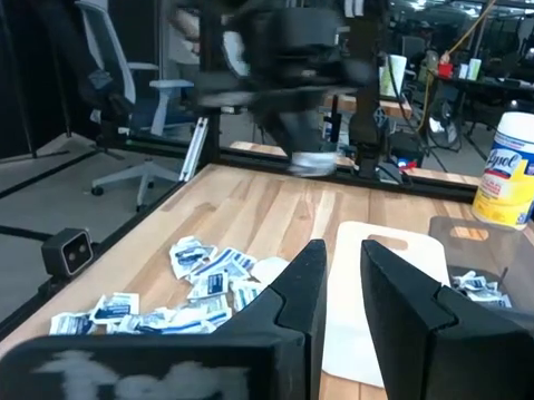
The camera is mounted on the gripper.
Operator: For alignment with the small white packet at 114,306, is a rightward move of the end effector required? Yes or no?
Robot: No.
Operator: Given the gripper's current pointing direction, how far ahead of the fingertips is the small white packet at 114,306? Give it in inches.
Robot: 10 in.
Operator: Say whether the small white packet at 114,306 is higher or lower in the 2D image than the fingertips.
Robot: Lower.
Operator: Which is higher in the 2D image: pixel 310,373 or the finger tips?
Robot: The finger tips.
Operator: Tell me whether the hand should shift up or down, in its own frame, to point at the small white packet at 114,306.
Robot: Down.
